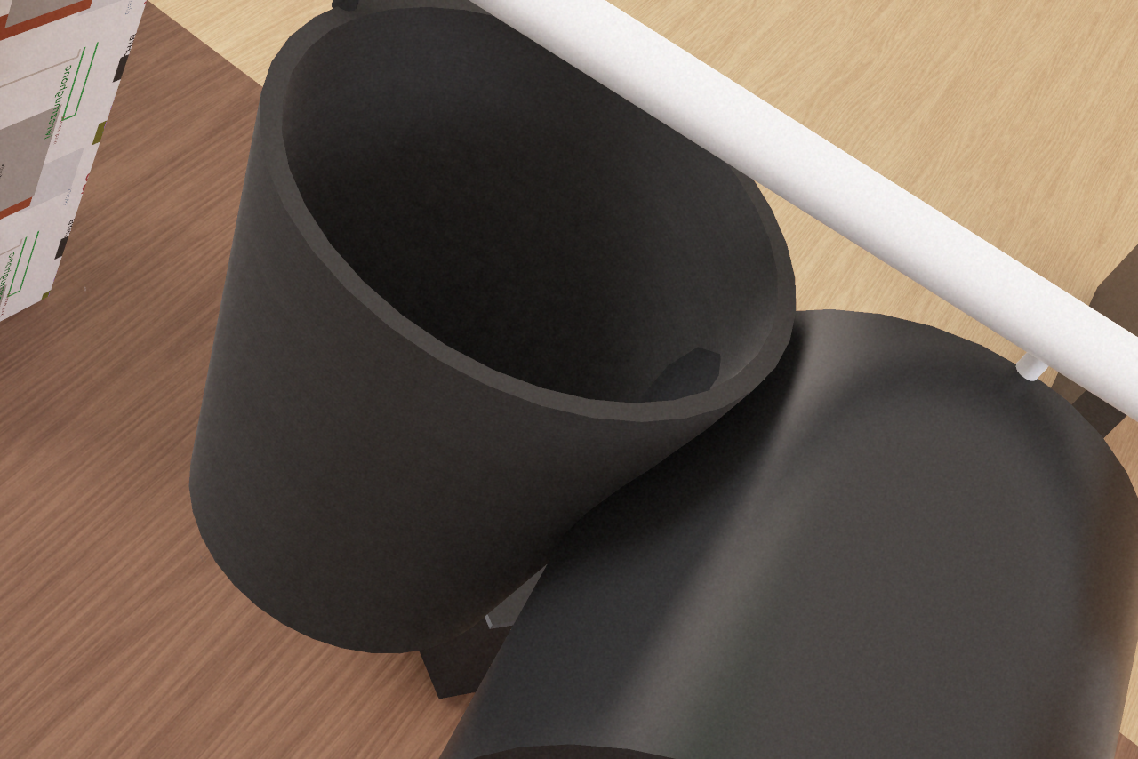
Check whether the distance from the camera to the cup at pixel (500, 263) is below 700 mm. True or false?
true
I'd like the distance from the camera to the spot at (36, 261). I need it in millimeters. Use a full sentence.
The estimated depth of the spot at (36, 261) from the camera is 531 mm.
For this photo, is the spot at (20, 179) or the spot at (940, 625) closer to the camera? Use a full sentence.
Checking the spot at (20, 179) against the spot at (940, 625), the one with less depth is the spot at (940, 625).
